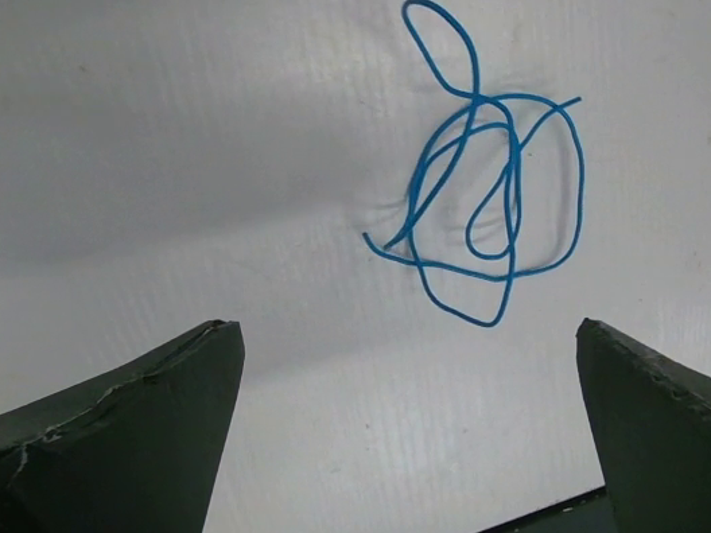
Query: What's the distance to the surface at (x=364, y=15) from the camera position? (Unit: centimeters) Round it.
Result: 18 cm
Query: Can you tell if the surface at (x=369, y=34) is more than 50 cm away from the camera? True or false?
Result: False
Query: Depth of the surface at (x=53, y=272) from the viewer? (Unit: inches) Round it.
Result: 7 in
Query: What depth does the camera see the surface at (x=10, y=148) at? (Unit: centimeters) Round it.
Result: 17 cm
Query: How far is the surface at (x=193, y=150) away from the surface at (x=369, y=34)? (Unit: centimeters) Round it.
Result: 7 cm
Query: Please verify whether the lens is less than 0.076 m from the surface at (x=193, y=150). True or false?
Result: False
